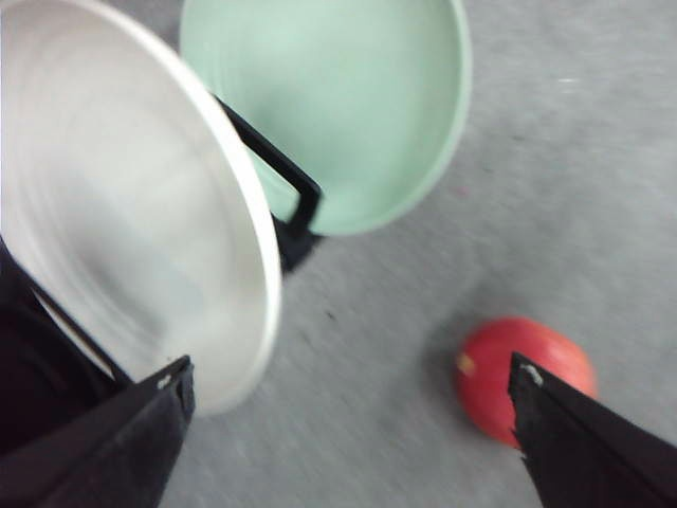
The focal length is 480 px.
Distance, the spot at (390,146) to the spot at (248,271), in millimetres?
That's roughly 142 millimeters.

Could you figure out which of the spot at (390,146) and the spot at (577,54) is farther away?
That would be the spot at (577,54).

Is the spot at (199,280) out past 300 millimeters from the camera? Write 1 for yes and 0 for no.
0

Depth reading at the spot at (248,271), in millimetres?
It's roughly 229 millimeters from the lens.

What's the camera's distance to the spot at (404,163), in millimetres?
Close to 313 millimeters.

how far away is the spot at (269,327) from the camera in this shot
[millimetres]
219 millimeters, roughly.

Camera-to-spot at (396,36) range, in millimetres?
299 millimeters, roughly.

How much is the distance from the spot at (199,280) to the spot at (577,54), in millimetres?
475 millimeters or so.

